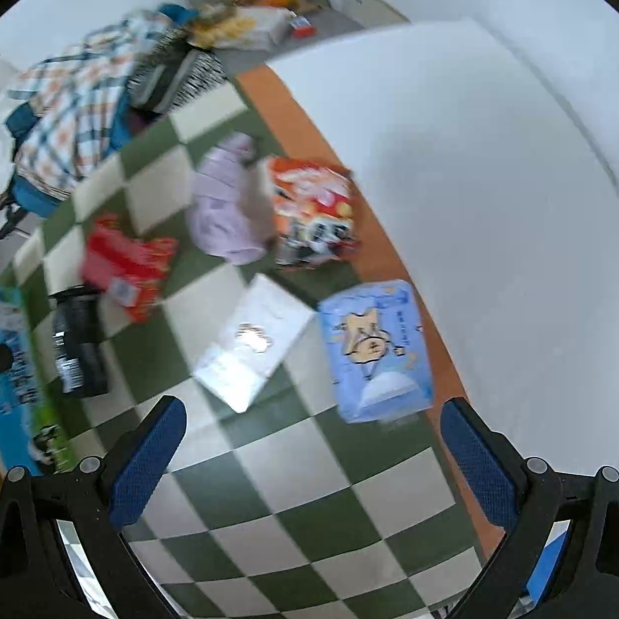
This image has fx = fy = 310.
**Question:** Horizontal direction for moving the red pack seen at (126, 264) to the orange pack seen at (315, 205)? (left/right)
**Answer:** right

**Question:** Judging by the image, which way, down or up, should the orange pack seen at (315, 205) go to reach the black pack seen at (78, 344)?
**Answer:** down

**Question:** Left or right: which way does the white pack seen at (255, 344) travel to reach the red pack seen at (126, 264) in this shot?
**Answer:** left

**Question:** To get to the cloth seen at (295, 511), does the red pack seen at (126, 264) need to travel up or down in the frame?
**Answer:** down

